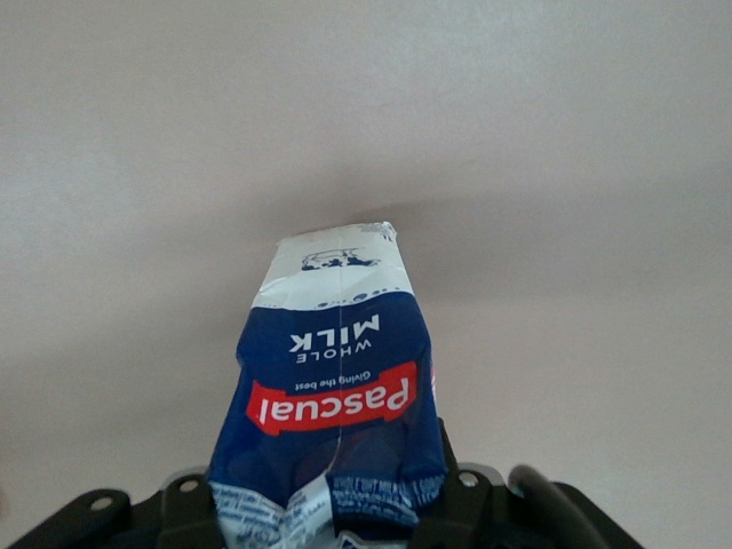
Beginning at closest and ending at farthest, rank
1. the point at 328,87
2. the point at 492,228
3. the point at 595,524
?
1. the point at 595,524
2. the point at 328,87
3. the point at 492,228

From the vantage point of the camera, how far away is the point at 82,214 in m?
0.336

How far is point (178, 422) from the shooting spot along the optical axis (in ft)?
1.306

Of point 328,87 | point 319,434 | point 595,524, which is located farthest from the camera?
point 328,87

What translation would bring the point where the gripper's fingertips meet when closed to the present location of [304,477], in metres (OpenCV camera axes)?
(-0.004, -0.012, -0.059)

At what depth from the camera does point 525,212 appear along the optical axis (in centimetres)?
31.4

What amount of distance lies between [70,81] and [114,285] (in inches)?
5.95

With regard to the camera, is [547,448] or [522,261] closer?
[522,261]

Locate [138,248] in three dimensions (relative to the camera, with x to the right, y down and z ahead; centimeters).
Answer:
(-17.9, -2.1, 34.3)

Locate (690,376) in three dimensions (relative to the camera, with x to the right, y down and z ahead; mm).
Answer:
(256, 80, 349)

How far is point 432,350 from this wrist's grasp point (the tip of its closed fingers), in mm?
203

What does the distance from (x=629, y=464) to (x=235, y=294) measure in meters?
0.367

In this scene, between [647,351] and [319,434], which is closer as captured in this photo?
[319,434]

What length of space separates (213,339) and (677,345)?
1.215 feet

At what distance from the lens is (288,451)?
0.113 meters

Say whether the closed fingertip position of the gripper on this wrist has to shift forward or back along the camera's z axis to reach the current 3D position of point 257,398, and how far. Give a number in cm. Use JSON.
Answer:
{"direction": "back", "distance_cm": 3.3}

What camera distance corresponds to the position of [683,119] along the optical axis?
0.286m

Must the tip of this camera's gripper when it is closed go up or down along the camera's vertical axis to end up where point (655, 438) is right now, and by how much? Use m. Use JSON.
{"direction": "down", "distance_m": 0.078}

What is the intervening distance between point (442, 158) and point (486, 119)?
38mm

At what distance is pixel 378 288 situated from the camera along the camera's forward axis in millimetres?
188

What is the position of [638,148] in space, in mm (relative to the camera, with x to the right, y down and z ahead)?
(181, -86, 294)

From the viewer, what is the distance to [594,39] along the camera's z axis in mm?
274

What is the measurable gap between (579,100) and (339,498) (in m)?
0.287

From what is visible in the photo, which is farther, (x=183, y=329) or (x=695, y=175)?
(x=183, y=329)

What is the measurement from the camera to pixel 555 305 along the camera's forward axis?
33.7 cm

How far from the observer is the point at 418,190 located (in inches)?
12.35

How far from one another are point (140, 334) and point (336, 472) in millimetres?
325
